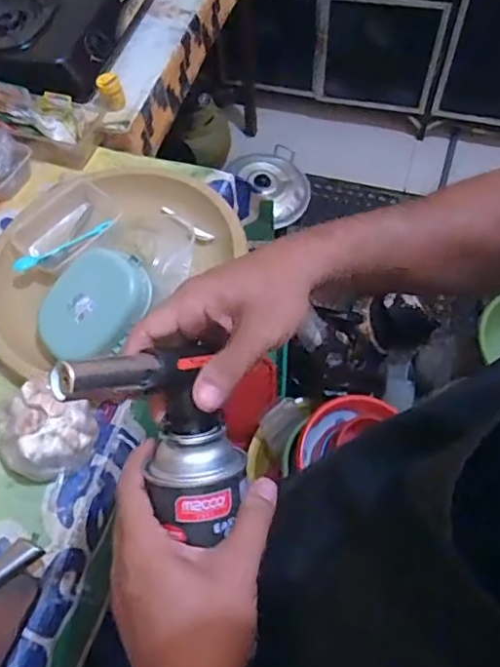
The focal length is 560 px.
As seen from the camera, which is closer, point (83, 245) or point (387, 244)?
point (387, 244)

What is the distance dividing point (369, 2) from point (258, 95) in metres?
0.500

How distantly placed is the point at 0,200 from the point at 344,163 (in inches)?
55.77

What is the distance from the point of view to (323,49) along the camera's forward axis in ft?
5.618

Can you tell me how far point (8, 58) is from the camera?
1.026m

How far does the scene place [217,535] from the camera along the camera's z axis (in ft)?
1.150

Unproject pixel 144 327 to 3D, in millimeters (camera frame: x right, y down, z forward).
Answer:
(-65, -6, 344)

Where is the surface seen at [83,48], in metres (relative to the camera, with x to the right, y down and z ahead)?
(-0.334, -0.572, 1.040)

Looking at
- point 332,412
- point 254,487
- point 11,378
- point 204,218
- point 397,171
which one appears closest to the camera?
point 254,487

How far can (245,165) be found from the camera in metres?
1.613

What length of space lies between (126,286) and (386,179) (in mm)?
1567

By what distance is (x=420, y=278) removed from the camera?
397 millimetres

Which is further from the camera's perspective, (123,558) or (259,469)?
(259,469)

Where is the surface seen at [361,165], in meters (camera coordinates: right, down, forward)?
(0.422, -0.646, 2.067)

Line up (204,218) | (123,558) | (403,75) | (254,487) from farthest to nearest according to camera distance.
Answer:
(403,75) > (204,218) > (254,487) > (123,558)

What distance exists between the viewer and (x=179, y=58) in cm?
117.7

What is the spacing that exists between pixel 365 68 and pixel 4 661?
175.7cm

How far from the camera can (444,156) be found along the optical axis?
1.940 meters

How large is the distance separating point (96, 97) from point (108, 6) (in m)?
0.227

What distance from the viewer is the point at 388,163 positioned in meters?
2.033

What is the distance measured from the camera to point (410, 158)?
1992 millimetres

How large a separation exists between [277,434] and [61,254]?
2.291ft
